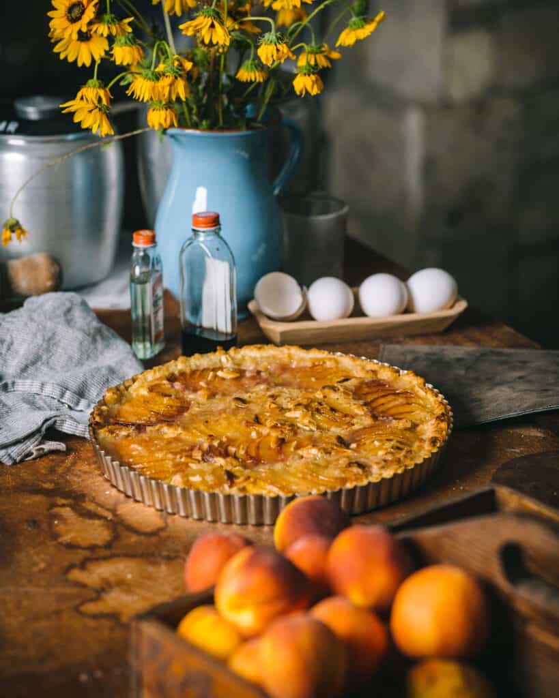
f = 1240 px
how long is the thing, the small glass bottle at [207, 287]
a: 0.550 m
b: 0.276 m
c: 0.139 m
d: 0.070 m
c

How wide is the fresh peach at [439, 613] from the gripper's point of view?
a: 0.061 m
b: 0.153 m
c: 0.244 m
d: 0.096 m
a

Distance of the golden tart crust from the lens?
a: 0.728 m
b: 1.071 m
b

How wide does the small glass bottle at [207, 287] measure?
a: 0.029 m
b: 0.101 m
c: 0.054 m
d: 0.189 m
c

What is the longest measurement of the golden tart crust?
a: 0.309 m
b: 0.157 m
a

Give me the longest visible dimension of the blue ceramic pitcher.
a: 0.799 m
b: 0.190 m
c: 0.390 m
b

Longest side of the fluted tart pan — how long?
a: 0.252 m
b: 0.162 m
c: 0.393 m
a

